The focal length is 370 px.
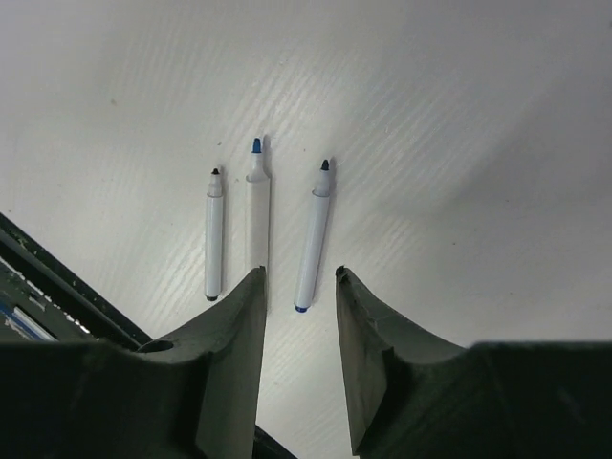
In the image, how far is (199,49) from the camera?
6.92 inches

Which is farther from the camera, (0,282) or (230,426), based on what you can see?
(0,282)

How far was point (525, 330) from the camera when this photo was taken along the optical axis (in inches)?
6.80

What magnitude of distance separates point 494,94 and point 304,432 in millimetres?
240

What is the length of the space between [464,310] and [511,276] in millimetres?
27

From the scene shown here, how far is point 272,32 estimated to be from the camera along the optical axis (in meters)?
0.160

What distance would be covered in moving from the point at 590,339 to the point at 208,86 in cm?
21.3

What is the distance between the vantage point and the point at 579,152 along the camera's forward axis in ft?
0.452

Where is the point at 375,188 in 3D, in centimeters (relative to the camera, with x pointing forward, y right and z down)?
(17.2, 3.2, -1.9)

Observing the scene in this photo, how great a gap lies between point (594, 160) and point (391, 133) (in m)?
0.075

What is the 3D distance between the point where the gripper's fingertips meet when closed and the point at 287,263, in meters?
0.058

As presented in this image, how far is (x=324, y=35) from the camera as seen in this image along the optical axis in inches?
6.05

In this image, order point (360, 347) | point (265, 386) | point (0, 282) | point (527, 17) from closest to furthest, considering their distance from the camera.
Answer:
point (360, 347) < point (527, 17) < point (265, 386) < point (0, 282)

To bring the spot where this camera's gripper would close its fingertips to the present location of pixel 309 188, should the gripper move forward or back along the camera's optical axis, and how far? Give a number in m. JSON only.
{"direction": "forward", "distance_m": 0.034}

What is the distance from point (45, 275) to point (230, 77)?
0.266m

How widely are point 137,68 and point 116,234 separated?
112mm

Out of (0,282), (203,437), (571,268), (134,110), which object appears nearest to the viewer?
(203,437)

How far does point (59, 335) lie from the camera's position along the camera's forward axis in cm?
32.9

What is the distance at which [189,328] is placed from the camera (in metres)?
0.087

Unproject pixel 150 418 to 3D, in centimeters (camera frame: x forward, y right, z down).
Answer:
(4.3, -1.8, 2.2)

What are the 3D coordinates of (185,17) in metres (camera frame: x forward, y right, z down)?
(0.172, -0.056, -0.099)

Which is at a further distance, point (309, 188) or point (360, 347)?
point (309, 188)

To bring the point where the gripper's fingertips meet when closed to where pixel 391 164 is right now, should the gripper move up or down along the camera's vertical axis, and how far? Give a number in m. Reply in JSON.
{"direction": "up", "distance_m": 0.046}

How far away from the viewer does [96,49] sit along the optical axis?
0.646 ft

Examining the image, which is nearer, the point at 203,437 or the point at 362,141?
the point at 203,437

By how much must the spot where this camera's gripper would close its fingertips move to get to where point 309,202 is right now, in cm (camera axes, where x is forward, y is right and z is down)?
(3.7, 0.4, -3.1)

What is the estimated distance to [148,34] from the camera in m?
0.182
